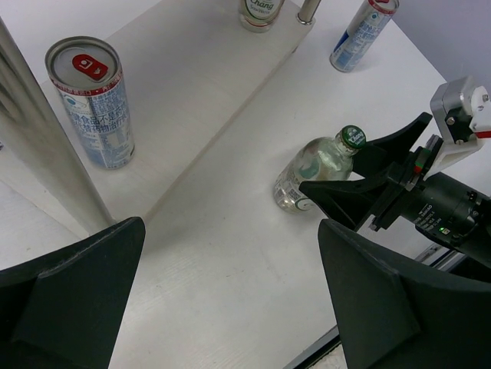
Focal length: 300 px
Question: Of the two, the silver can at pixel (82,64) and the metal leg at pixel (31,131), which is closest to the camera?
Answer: The metal leg

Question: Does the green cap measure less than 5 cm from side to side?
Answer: Yes

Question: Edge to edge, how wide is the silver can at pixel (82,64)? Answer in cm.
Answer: 4.9 cm

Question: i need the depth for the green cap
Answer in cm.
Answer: 29.1 cm

